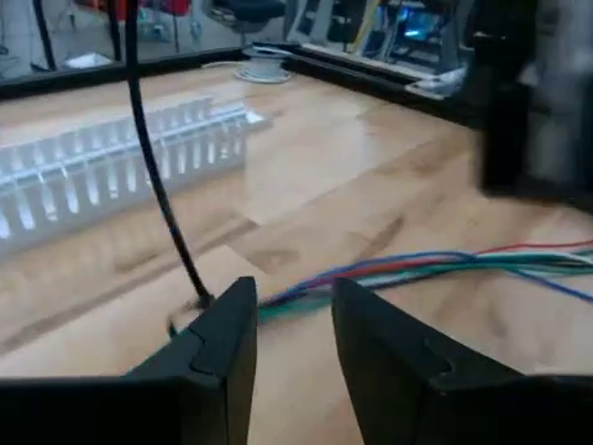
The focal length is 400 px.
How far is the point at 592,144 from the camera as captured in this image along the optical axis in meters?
0.096

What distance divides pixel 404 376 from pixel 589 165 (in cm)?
6.8

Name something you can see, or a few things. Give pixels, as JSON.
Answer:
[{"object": "cables", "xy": [444, 267]}]

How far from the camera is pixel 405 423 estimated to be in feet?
0.218

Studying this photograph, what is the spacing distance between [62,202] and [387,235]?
21.8 cm

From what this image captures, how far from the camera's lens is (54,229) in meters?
0.247

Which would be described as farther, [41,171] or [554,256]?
[554,256]

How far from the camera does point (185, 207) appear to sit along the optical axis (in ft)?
0.959

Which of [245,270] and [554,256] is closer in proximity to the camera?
[245,270]

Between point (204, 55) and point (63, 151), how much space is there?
40.1 centimetres

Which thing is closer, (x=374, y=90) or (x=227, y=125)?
(x=227, y=125)

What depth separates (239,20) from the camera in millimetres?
3122

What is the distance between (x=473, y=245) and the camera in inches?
11.38

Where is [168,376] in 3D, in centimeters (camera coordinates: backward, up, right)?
(-5.6, -2.2, -1.8)

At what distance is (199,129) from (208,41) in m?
3.769

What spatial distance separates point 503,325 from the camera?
230 millimetres

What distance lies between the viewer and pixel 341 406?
177mm

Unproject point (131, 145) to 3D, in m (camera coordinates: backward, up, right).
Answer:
(-0.262, 0.052, -0.112)
